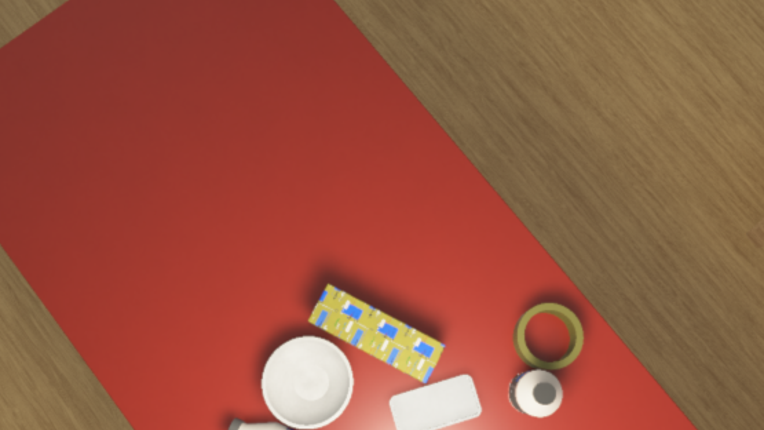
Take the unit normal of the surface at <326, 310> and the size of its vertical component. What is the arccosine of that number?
approx. 0°
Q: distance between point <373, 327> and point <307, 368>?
approx. 13.8 centimeters
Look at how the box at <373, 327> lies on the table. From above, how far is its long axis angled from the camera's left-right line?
approx. 28°
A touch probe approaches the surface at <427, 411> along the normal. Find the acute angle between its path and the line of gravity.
approx. 0°
